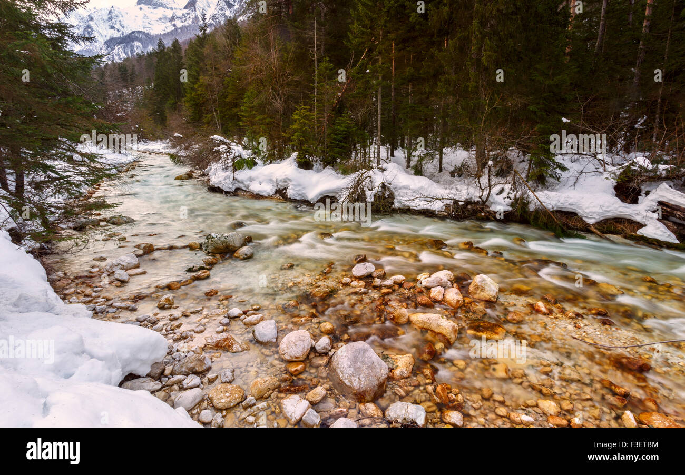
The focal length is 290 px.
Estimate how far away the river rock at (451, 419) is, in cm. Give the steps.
Endpoints: (441, 418), (463, 418)
Physical size ≈ 23.2 cm
Size in the image = 463 − 441 = 22 px
Distance from the camera = focal length × physical size ÷ size in the image = 290 × 23.2 ÷ 22 = 305.8 cm
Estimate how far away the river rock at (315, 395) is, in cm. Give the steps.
Endpoints: (308, 401), (324, 388)
Physical size ≈ 23.6 cm
Size in the image = √((324 − 308)² + (401 − 388)²) = 21 px
Distance from the camera = focal length × physical size ÷ size in the image = 290 × 23.6 ÷ 21 = 325.9 cm
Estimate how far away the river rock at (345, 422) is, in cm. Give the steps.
Endpoints: (330, 425), (358, 425)
Physical size ≈ 28.6 cm
Size in the image = 358 − 330 = 28 px
Distance from the camera = focal length × physical size ÷ size in the image = 290 × 28.6 ÷ 28 = 296.2 cm
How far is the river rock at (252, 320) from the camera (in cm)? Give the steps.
Endpoints: (242, 323), (263, 315)
Physical size ≈ 36.1 cm
Size in the image = √((263 − 242)² + (323 − 315)²) = 22 px
Distance from the camera = focal length × physical size ÷ size in the image = 290 × 36.1 ÷ 22 = 475.9 cm
